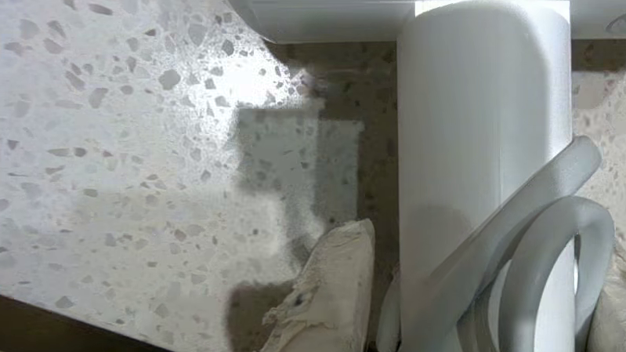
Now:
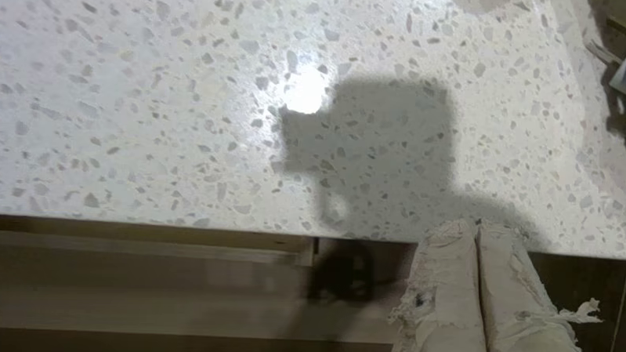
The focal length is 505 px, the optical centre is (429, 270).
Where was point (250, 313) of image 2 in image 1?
hidden
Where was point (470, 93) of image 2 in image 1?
[146, 108]
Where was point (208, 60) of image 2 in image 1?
out of view
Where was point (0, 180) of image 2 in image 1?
out of view
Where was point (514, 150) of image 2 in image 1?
[199, 212]
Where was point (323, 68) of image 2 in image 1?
out of view
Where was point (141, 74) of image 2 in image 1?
out of view
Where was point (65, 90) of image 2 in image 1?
out of view
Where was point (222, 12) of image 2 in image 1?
out of view
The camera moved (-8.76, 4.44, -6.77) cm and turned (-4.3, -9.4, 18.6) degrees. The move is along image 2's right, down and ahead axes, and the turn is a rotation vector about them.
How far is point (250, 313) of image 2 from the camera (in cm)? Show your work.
Match in image 1: hidden, so can't triangulate
Depth by eye ≈ 77.3 cm
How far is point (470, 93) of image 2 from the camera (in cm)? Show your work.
Match in image 1: (146, 108)
Lens distortion: small
With the camera's turn undone = (146, 108) rotated by (4.3, 9.4, -18.6) degrees = (202, 162)
Disparity in x = 202 - 470 = -268 px
Pixels from centre = 202 - 429 = -227 px
Depth = (focal length × move right - pixels from centre × move ahead) / disparity = (505 × (-8.76) - (-227) × (-6.77)) / (-268) = (-4423.8 - 1536.79) / (-268) = -5960.59 / (-268) = 22.2 cm
